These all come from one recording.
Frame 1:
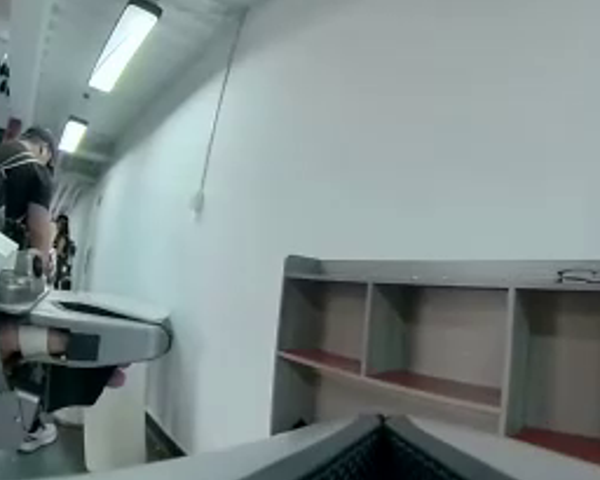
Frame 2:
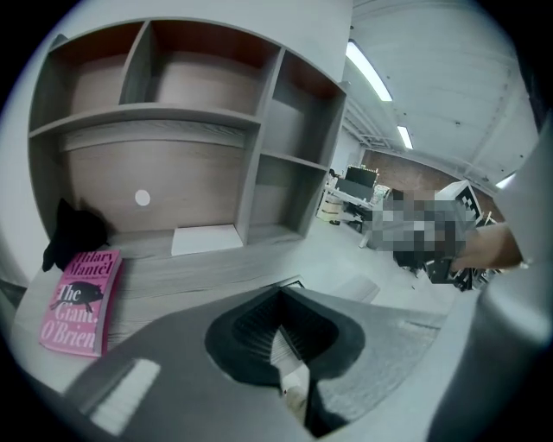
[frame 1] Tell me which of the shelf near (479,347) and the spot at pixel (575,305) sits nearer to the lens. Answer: The spot at pixel (575,305)
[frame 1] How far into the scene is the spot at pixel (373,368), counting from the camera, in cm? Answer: 72.1 centimeters
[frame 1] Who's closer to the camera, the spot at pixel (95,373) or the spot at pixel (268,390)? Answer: The spot at pixel (95,373)
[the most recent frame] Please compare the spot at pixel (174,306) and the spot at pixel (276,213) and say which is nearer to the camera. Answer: The spot at pixel (174,306)
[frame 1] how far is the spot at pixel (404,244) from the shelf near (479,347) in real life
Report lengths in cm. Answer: 30.9 centimeters
